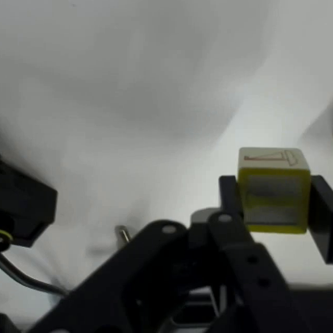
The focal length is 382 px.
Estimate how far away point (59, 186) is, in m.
0.24
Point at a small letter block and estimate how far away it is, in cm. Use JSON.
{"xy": [273, 195], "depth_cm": 16.0}
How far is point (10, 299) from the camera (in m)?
0.34
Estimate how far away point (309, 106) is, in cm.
21.0
